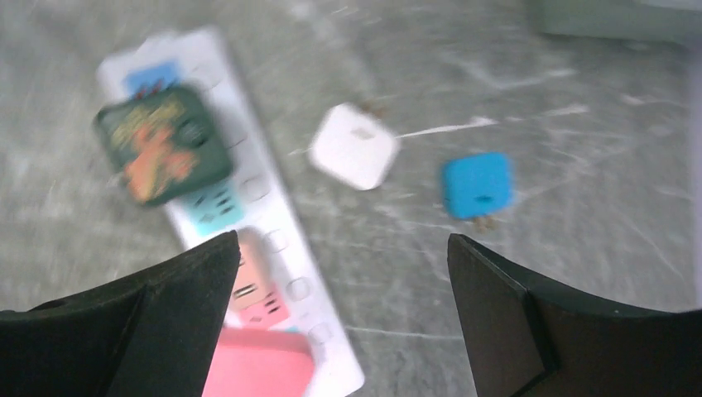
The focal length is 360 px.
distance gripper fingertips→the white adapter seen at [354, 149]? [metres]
0.157 metres
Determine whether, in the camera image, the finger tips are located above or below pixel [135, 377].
above
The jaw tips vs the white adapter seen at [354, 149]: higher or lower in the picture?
lower
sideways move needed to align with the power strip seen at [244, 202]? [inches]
left by 3.0 inches
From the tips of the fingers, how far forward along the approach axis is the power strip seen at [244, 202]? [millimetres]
83 millimetres
